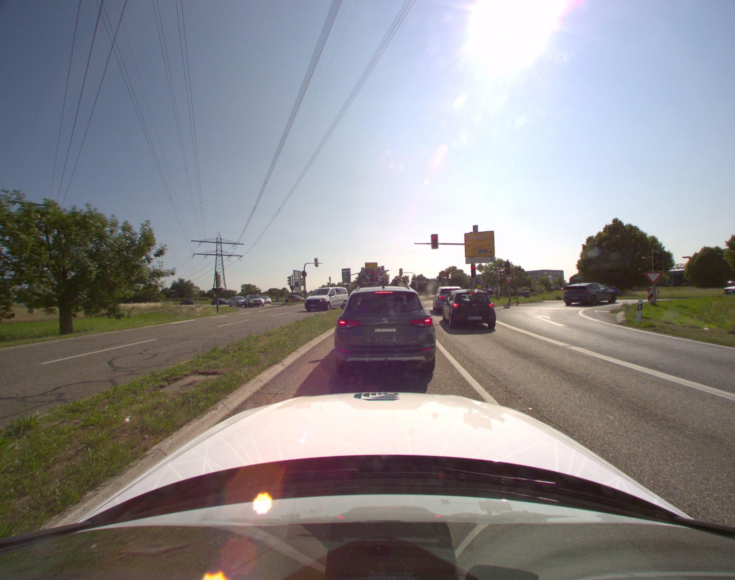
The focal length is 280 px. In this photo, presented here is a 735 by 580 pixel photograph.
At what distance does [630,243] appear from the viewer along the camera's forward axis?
1373 inches

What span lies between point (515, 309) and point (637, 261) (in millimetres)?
29480

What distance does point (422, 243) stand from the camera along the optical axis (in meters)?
25.9

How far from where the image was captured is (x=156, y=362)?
232 inches

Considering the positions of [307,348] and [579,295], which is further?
[579,295]

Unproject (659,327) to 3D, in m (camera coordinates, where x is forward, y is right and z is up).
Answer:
(9.56, 9.97, -1.35)

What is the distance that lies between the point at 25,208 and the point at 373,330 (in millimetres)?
16089

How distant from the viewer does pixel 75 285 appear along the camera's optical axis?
11.4 m

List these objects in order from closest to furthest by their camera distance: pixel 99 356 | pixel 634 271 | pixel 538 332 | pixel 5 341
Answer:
pixel 99 356
pixel 538 332
pixel 5 341
pixel 634 271

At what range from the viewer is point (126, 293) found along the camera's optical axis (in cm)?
1643

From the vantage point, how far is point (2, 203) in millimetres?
9723

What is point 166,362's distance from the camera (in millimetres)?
6015

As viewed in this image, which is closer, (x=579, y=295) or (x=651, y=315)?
(x=651, y=315)

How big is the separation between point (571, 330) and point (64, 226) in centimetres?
2000

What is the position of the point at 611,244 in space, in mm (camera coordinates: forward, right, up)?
(36341, 31592, 5677)

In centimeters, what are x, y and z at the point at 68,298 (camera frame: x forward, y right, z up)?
(1278, -1416, -46)

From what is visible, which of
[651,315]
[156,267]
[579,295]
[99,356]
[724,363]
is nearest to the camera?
[724,363]

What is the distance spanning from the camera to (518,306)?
20897 mm

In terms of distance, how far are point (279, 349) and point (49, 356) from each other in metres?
5.78

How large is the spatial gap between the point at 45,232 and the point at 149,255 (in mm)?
3418

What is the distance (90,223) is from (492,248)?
25.7 metres

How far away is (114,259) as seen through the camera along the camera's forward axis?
12641mm
